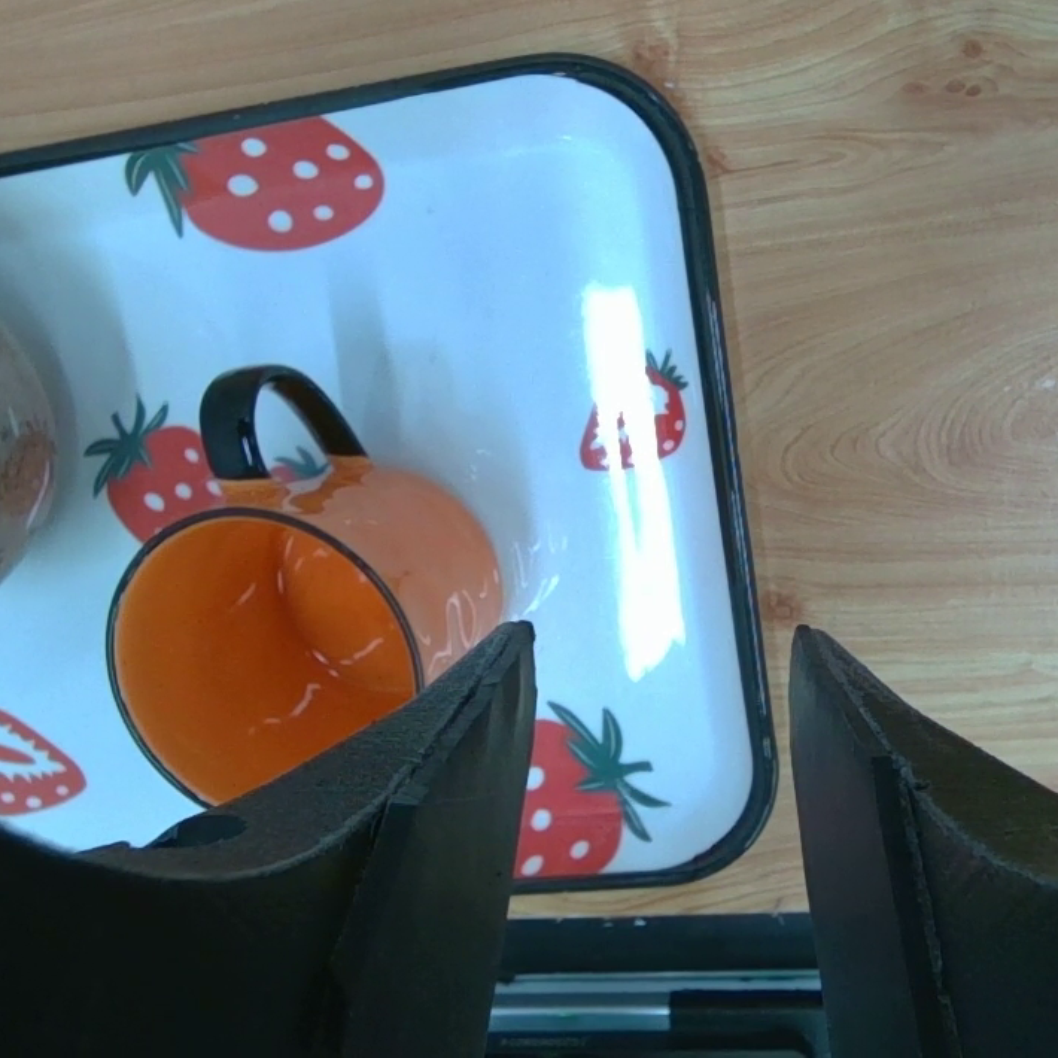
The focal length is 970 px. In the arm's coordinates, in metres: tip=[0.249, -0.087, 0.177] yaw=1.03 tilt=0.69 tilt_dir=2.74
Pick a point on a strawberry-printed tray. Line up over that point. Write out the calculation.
Strawberry-printed tray: pixel (431, 236)
Spot straight below the gripper: (721, 493)
Offset right in the picture ≈ -0.092 m
Offset up in the picture ≈ 0.078 m
Picture right, in the arm's axes = (cos(yaw), sin(yaw)) = (cos(1.03), sin(1.03)) = (0.515, 0.857)
Picture up, in the arm's axes = (-sin(yaw), cos(yaw)) = (-0.857, 0.515)
Move = offset right * picture right + offset up * picture up = -0.092 * (0.515, 0.857) + 0.078 * (-0.857, 0.515) = (-0.114, -0.039) m
New position = tip + move = (0.249, -0.087) + (-0.114, -0.039) = (0.135, -0.126) m
Length of the move = sqrt((-0.114)^2 + (-0.039)^2) = 0.120 m
Already lined up (within 0.02 m)? 0.120 >= 0.02, so no
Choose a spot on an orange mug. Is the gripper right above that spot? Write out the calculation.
Orange mug: pixel (298, 605)
Spot straight below the gripper: (721, 493)
Offset right in the picture ≈ -0.142 m
Offset up in the picture ≈ -0.042 m
Picture right, in the arm's axes = (cos(yaw), sin(yaw)) = (cos(1.03), sin(1.03)) = (0.515, 0.857)
Picture up, in the arm's axes = (-sin(yaw), cos(yaw)) = (-0.857, 0.515)
Move = offset right * picture right + offset up * picture up = -0.142 * (0.515, 0.857) + (-0.042) * (-0.857, 0.515) = (-0.037, -0.143) m
New position = tip + move = (0.249, -0.087) + (-0.037, -0.143) = (0.212, -0.230) m
Length of the move = sqrt((-0.037)^2 + (-0.143)^2) = 0.148 m
Lined up (within 0.02 m)? 0.148 >= 0.02, so no
